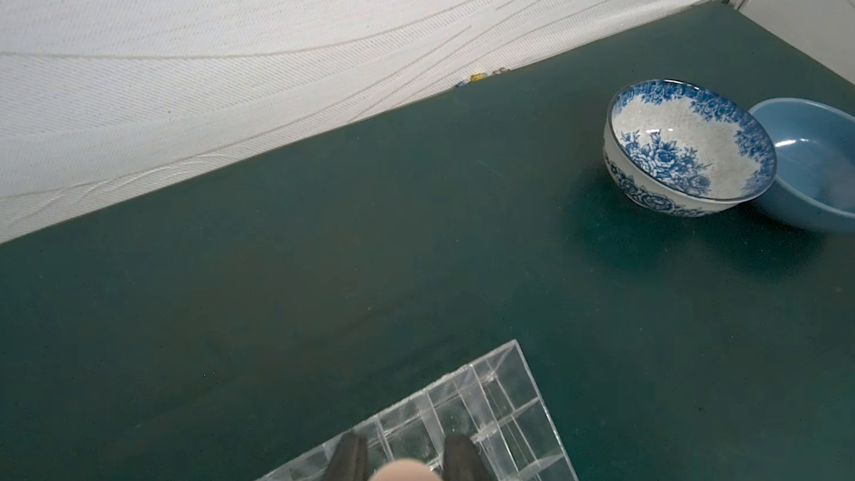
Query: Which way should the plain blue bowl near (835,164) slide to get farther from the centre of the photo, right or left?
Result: right
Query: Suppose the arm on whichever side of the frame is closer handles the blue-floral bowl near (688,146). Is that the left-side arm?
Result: no
